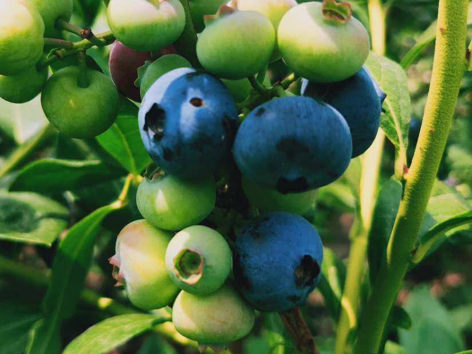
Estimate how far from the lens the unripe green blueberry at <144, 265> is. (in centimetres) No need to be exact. 13
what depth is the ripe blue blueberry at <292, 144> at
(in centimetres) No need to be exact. 12
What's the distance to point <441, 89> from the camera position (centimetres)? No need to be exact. 14
